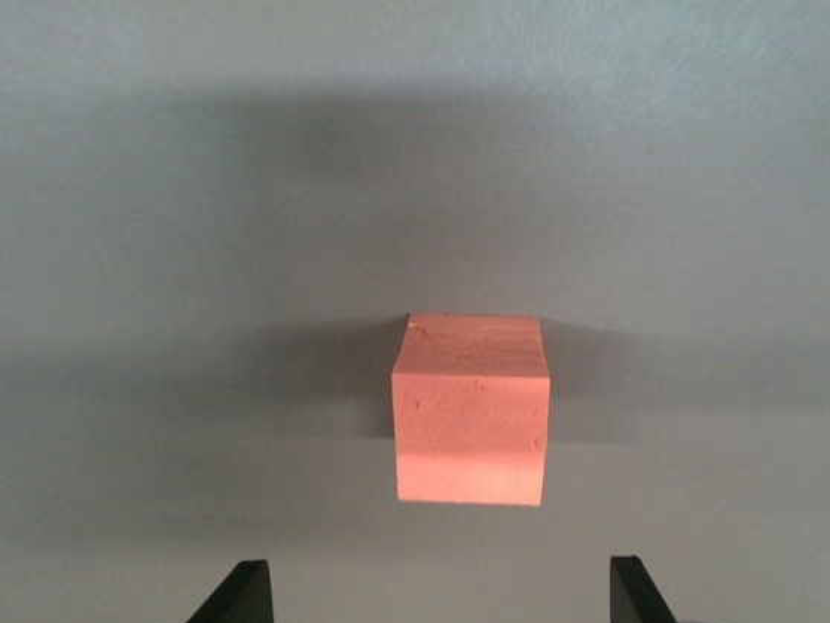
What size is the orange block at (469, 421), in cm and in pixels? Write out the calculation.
Physical size ≈ 8.6 cm
Opposite edges: (466, 501), (473, 315)
Apparent size = √((473 − 466)² + (501 − 315)²) = 186 px
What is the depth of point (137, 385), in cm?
30.3
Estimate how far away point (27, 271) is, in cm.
27.8
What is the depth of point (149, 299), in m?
0.282
